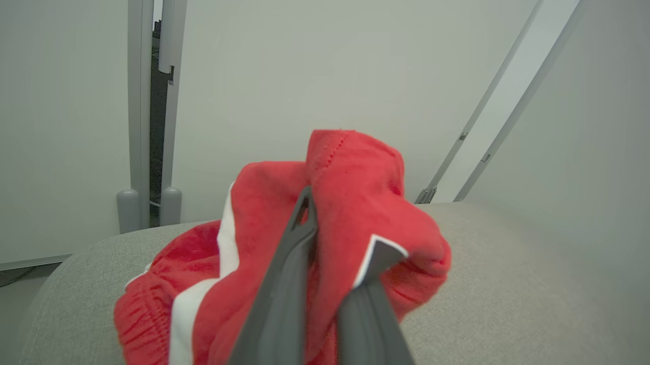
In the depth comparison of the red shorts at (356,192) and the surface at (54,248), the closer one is the red shorts at (356,192).
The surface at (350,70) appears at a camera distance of 23.3 inches.
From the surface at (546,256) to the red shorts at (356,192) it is 28.3 inches.
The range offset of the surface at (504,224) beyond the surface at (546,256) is 3.7 inches.
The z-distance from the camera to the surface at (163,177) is 20.5 inches.
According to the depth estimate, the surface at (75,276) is 9.4 inches from the camera.
